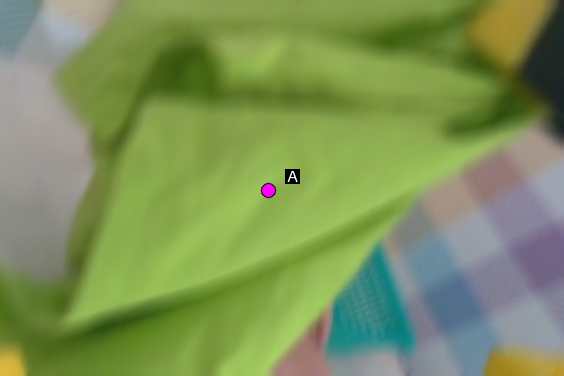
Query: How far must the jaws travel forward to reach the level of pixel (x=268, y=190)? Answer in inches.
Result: 3.8 in.
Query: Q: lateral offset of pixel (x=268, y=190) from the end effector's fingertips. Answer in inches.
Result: Right by 0.3 in.
